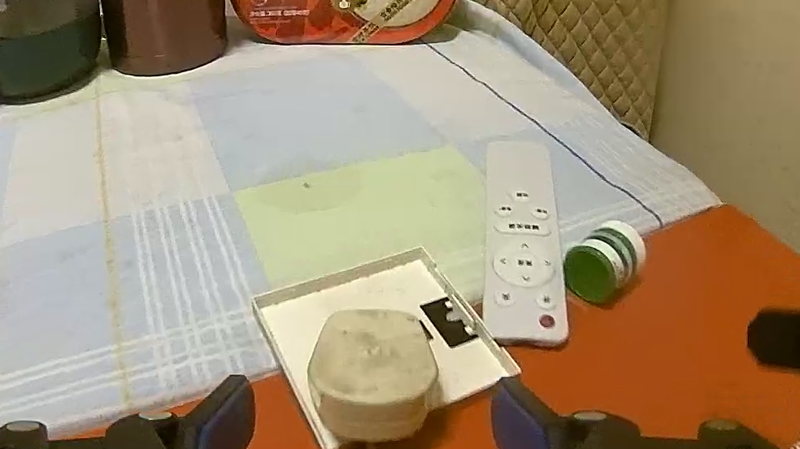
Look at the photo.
<question>Locate a white remote control and estimate the distance from the camera (metres). If something is missing from the image, reply "n/a".</question>
<answer>(524,244), 0.296 m</answer>
<question>Tell me how far into the scene the small green-capped jar sits, measured from the camera. If something is missing from the image, reply "n/a".</question>
<answer>0.269 m.</answer>
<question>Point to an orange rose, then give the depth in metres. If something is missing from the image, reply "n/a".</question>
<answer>n/a</answer>
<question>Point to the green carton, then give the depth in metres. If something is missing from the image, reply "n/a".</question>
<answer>n/a</answer>
<question>Can the camera see the beige rounded plug adapter right now?</question>
<answer>Yes.</answer>
<question>Find a white square plate and give the pixel. If something is missing from the image, reply "n/a".</question>
<answer>(365,290)</answer>
